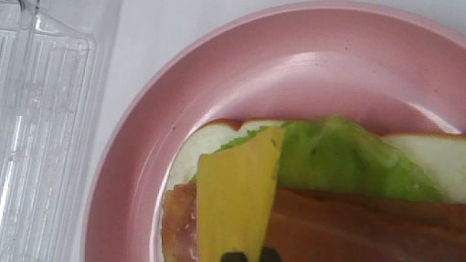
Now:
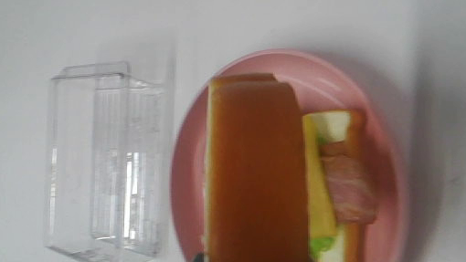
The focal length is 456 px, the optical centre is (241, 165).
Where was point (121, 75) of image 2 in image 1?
[22, 4]
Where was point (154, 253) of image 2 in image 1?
out of view
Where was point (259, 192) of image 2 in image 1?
moved
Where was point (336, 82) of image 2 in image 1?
[460, 86]
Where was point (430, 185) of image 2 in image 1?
out of view
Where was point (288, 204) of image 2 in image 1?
moved
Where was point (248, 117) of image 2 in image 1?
moved
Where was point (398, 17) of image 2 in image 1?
out of view
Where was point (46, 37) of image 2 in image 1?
out of view
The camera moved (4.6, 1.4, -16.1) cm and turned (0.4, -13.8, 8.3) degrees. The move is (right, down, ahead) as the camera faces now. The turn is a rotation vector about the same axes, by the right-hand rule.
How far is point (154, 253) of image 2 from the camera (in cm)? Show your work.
Same point in image 1: out of view, so can't triangulate
Depth ≈ 44.8 cm
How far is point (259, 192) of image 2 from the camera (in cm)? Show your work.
Same point in image 1: it moved, so can't triangulate
Depth ≈ 8.4 cm
